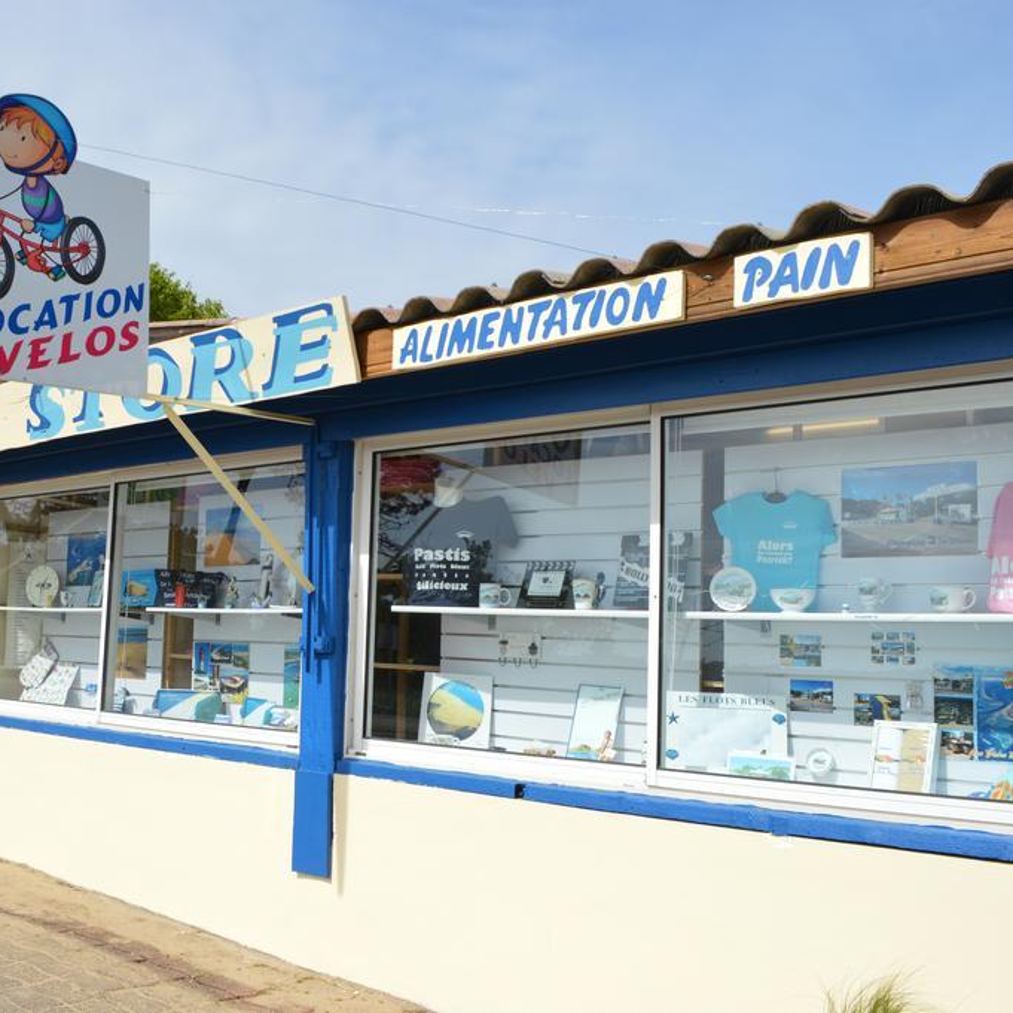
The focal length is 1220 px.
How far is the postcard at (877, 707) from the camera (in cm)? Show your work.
Edges: (852, 708), (903, 711)
Actual span ≈ 19.4 cm
Apparent span = √((903 − 852)² + (711 − 708)²) = 51 px
Distance = focal length × actual span ÷ apparent span = 1220 × 19.4 ÷ 51 = 464.1 cm
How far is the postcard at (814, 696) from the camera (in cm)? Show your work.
Edges: (788, 696), (834, 696)
Actual span ≈ 18.2 cm
Apparent span = 834 − 788 = 46 px
Distance = focal length × actual span ÷ apparent span = 1220 × 18.2 ÷ 46 = 482.7 cm
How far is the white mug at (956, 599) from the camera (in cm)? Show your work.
Edges: (928, 599), (977, 599)
Actual span ≈ 17.8 cm
Apparent span = 977 − 928 = 49 px
Distance = focal length × actual span ÷ apparent span = 1220 × 17.8 ÷ 49 = 443.2 cm
